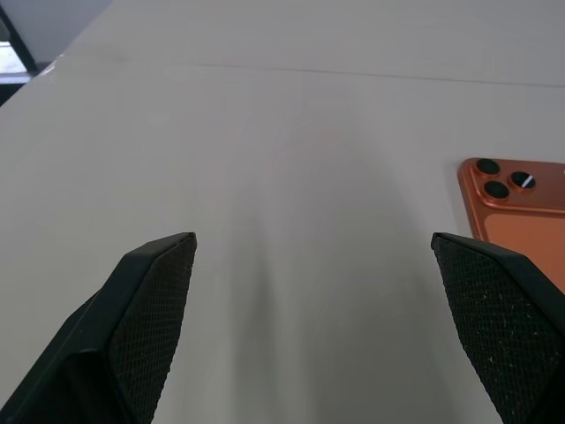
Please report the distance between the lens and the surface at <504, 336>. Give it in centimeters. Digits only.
6.9
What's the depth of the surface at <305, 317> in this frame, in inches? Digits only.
6.3
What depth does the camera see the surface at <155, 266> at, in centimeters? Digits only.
7.2
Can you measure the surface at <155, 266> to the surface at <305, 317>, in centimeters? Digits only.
10.2
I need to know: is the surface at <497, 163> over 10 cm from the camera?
yes
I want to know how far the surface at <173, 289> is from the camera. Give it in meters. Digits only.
0.083
